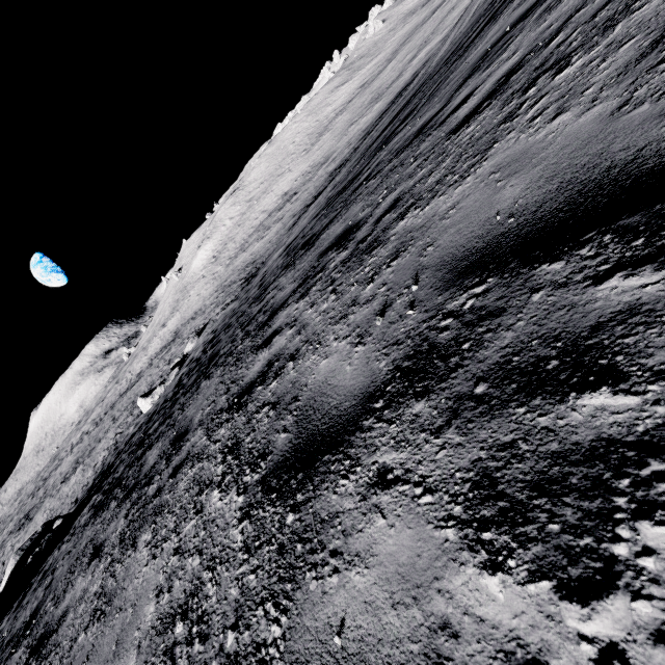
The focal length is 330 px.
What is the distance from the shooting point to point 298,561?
141cm

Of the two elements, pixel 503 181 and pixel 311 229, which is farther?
pixel 311 229

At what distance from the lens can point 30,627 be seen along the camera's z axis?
5305 millimetres

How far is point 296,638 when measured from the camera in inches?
46.2

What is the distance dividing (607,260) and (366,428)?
3.80ft

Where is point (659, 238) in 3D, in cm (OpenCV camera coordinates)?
(102, -29, 104)

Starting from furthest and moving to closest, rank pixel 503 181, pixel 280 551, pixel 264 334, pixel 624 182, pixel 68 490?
pixel 68 490 > pixel 264 334 > pixel 503 181 > pixel 280 551 > pixel 624 182

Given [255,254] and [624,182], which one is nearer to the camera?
[624,182]

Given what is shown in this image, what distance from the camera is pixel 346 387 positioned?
6.68 feet

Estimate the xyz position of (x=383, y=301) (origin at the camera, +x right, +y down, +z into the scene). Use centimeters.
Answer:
(37, -22, 239)

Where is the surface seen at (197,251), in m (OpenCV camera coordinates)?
(-30.66, -18.35, 75.75)

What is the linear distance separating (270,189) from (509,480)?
217 feet

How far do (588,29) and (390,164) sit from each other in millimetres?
3598

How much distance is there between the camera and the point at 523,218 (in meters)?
1.68

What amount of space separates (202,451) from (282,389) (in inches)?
62.2

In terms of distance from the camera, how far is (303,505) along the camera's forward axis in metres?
1.63

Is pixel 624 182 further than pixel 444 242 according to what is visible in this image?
No

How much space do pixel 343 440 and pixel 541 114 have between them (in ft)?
8.28

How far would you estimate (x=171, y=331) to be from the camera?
58.4 meters

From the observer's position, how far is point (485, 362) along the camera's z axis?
128 centimetres

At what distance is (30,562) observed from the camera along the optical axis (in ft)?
36.6

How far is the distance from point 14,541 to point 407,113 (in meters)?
65.9

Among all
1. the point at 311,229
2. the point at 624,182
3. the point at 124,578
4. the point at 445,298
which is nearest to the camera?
the point at 624,182
